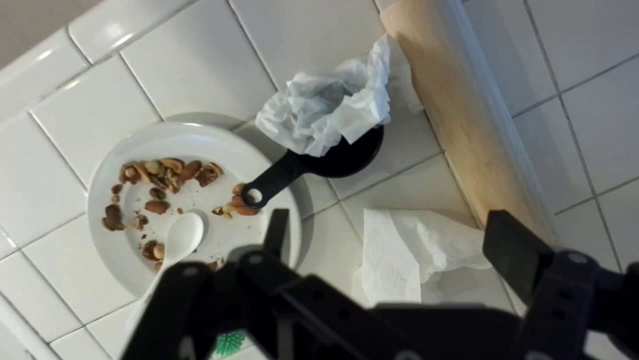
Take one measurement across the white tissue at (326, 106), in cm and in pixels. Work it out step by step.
Physical span ~ 12.6 cm
Edges: (265, 134), (410, 70)
Span in the image = sqrt((410 - 265)**2 + (134 - 70)**2) = 158 px
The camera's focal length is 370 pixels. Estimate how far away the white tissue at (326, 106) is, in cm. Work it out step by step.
Distance from the camera = focal length * physical span / span in the image = 370 * 12.6 / 158 = 29.5 cm
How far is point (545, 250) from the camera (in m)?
0.126
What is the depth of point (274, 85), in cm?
33.8
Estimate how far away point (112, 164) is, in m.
0.340
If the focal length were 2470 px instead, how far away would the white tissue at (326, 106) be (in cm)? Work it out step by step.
Distance from the camera = focal length * physical span / span in the image = 2470 * 12.6 / 158 = 197.0 cm
